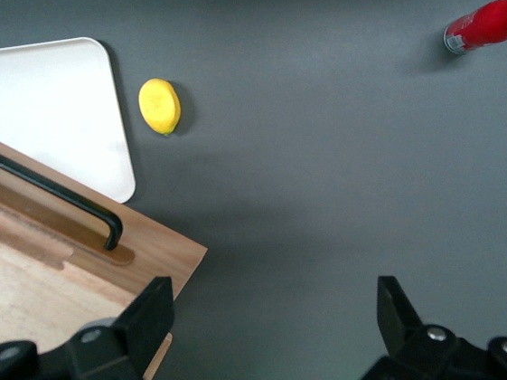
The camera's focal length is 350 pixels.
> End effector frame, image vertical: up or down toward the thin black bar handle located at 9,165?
Up
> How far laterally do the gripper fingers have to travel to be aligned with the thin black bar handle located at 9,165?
240 mm left
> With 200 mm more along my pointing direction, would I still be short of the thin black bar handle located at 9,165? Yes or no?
No
